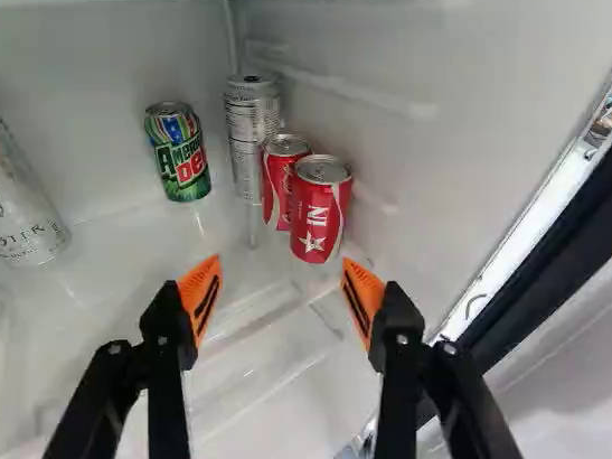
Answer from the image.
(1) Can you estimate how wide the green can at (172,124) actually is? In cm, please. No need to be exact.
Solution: I'd put it at 6 cm.
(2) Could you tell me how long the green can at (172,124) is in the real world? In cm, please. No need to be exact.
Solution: 13 cm end to end.
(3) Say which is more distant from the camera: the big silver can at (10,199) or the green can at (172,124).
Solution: That's the green can.
